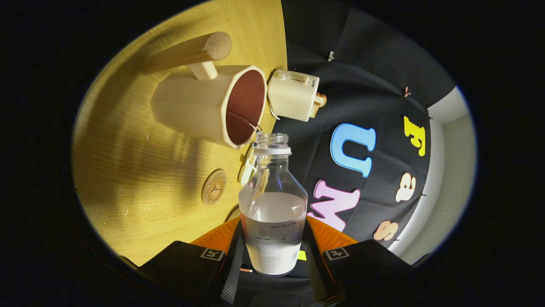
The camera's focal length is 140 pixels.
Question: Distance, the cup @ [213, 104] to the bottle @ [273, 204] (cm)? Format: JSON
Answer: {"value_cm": 8.7}

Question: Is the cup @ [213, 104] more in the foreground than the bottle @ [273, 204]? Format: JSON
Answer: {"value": true}

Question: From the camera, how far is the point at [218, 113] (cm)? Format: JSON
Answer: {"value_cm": 7.2}

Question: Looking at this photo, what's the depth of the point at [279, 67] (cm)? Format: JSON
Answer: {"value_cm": 44.4}

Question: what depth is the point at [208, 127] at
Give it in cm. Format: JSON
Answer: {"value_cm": 8.1}

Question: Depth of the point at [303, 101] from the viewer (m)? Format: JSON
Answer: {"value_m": 0.398}

